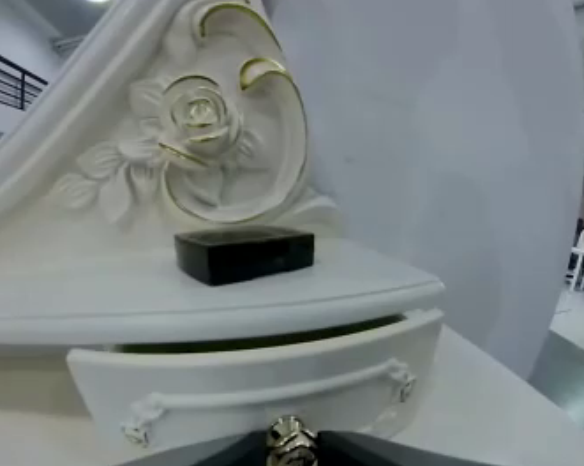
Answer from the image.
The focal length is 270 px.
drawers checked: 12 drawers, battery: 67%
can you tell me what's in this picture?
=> a white ornate piece of furniture with a slightly open drawer, a carved flower with gold trim, and a dark box sitting on top.
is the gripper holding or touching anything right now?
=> maybe the drawer's metallic knob
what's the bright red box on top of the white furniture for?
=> the box is black, not red
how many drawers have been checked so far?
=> 12 drawers have been checked so far.
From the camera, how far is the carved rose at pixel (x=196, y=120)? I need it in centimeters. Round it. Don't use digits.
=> nineteen centimetres
